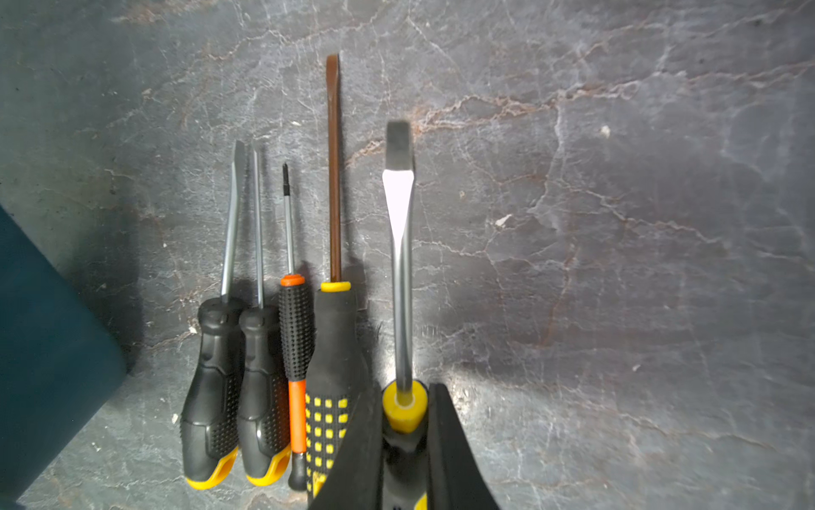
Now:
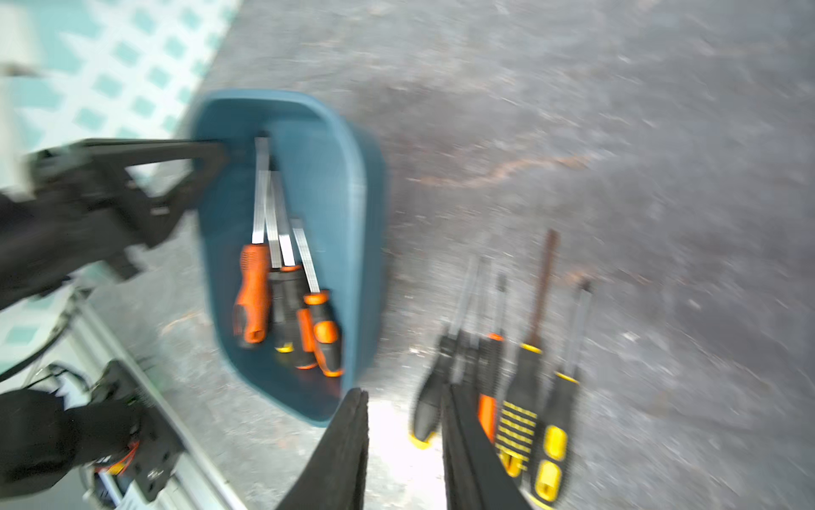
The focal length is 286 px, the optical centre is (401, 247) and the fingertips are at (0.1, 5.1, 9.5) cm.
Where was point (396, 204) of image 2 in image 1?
[105, 78]
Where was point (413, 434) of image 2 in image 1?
[187, 476]
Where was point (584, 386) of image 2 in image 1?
[437, 324]
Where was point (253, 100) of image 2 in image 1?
out of view
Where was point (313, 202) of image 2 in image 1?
out of view
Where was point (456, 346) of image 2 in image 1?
[240, 310]
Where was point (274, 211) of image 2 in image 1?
out of view
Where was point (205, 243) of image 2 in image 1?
out of view
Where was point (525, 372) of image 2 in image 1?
[326, 332]
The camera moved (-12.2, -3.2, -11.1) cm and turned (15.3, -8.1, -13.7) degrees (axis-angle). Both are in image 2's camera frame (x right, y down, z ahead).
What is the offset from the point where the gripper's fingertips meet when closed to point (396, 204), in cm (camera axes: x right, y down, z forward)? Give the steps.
Match in image 1: (105, 78)
Lens distortion: small
With the camera's turn undone = (105, 78) rotated by (-15.3, 8.1, 13.7) degrees = (235, 135)
Disparity in x = 235 - 396 = -161 px
Pixels from centre = 235 - 401 = -166 px
Depth = (focal length * move right - pixels from centre * move ahead) / disparity = (286 * (-12.2) - (-166) * (-11.1)) / (-161) = (-3489.2 - 1842.6) / (-161) = -5331.8 / (-161) = 33.1 cm
Right of the camera: about -0.6 cm
Down from the camera: about -4.7 cm
Offset = (right, down, depth) - fingertips = (-0.6, -4.7, 33.1) - (0.1, 5.1, 9.5) = (-0.7, -9.8, 23.6) cm
Between the fingers? no
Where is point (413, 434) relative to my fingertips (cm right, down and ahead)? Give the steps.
Match in image 1: (187, 476)
Lens distortion: small
With the camera's turn undone = (187, 476) rotated by (-15.3, 8.1, 13.7) degrees = (138, 527)
Disparity in x = 138 - 413 = -275 px
Pixels from centre = 138 - 401 = -263 px
Depth = (focal length * move right - pixels from centre * move ahead) / disparity = (286 * (-12.2) - (-263) * (-11.1)) / (-275) = (-3489.2 - 2919.3) / (-275) = -6408.5 / (-275) = 23.3 cm
Right of the camera: about 1.0 cm
Down from the camera: about 14.2 cm
Offset = (right, down, depth) - fingertips = (1.0, 14.2, 23.3) - (0.1, 5.1, 9.5) = (0.9, 9.1, 13.8) cm
Between the fingers? no
